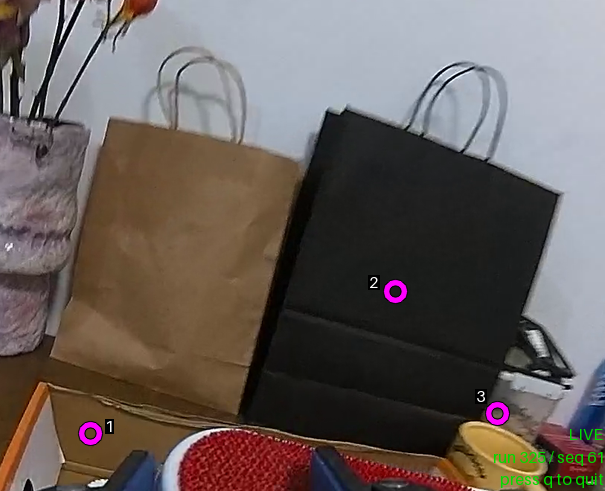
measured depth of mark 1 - 36.4 cm
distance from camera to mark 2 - 53.8 cm
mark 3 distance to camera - 59.3 cm
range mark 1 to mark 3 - 44.7 cm
